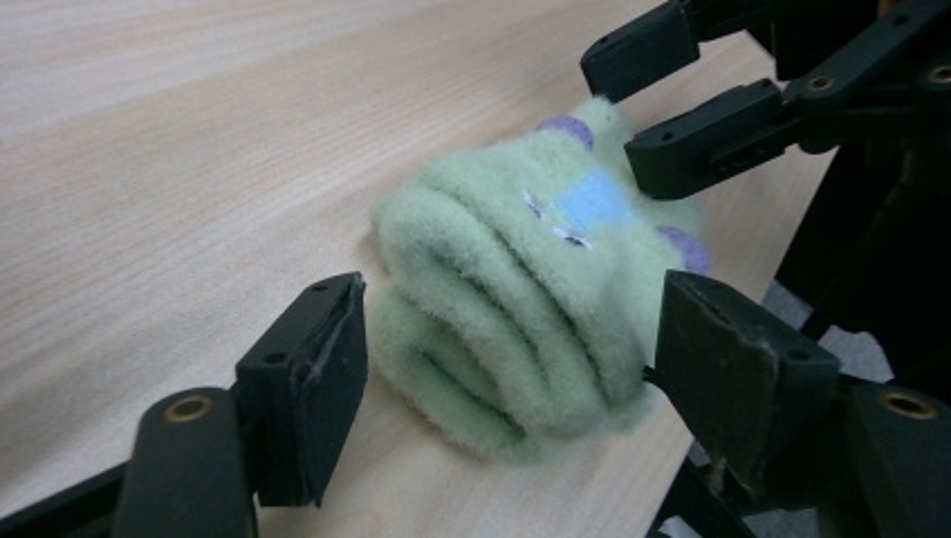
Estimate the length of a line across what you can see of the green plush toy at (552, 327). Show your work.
Real size ≈ 7.2 cm
Edge pixels: (484, 148), (591, 428)
Size in the image = √((591 - 484)² + (428 - 148)²) = 300 px
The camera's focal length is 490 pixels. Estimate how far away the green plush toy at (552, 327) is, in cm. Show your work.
Depth = focal length · real size / size in the image = 490 · 7.2 / 300 = 11.8 cm
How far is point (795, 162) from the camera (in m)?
0.282
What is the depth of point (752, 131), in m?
0.130
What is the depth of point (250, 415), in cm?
6.6
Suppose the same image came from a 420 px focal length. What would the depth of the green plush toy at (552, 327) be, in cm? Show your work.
Depth = focal length · real size / size in the image = 420 · 7.2 / 300 = 10.1 cm
